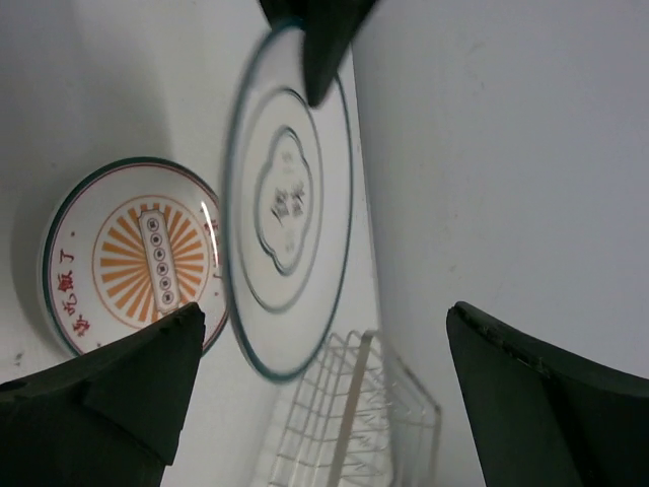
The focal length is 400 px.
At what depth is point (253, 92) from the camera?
16.4cm

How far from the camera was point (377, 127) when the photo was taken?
2.479ft

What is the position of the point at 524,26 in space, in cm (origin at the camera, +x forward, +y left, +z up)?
(62.7, -31.1, 34.9)

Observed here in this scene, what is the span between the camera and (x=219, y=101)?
407 mm

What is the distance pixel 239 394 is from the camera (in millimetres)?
429

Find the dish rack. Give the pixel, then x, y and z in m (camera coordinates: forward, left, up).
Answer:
[344, 426], at (0.412, -0.016, -0.187)

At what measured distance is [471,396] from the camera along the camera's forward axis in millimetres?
123

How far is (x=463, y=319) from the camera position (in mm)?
129

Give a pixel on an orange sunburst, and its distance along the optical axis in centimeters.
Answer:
[128,254], 30.8 centimeters

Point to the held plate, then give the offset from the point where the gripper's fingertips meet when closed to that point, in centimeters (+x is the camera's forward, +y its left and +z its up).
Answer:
[289, 192], offset (6.2, 1.9, 5.2)

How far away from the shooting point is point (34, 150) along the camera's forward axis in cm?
25.8

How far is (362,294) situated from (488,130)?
35.7 cm

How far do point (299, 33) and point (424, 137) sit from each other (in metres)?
0.580

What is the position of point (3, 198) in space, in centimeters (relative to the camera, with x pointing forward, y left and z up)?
(24.3, 20.1, 3.0)

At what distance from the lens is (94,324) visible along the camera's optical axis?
282mm

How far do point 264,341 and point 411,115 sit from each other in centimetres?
63.4

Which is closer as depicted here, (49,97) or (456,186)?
(49,97)

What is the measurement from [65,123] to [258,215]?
0.191m

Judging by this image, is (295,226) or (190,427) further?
(190,427)

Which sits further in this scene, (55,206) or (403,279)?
(403,279)
